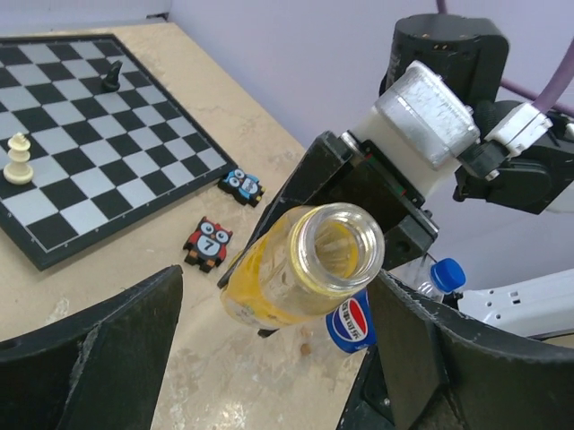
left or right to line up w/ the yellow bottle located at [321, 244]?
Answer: Right.
